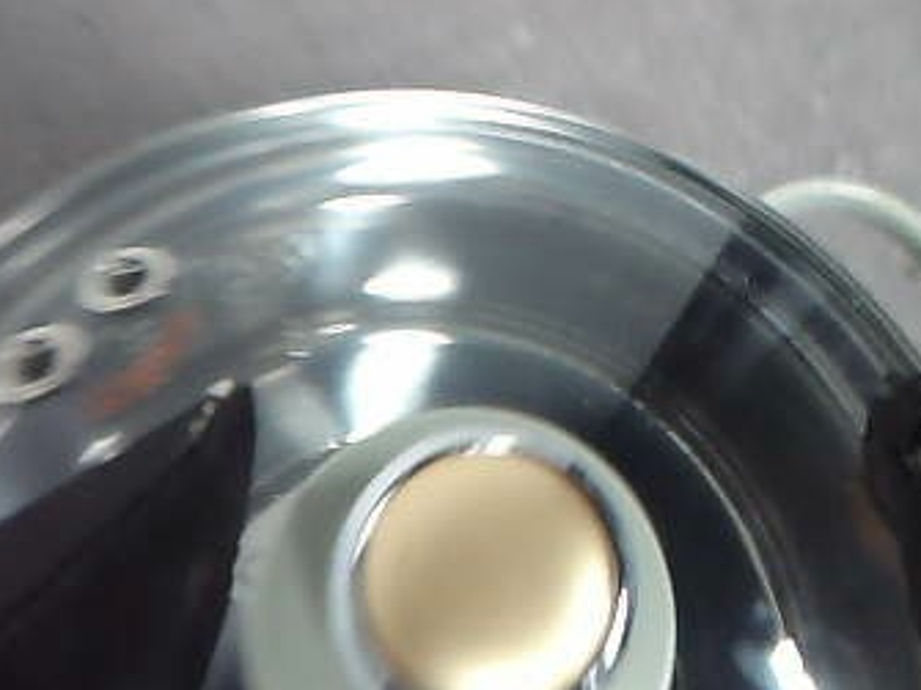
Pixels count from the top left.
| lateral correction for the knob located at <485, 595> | Left. |
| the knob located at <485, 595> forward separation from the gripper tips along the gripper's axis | 1.5 inches. |
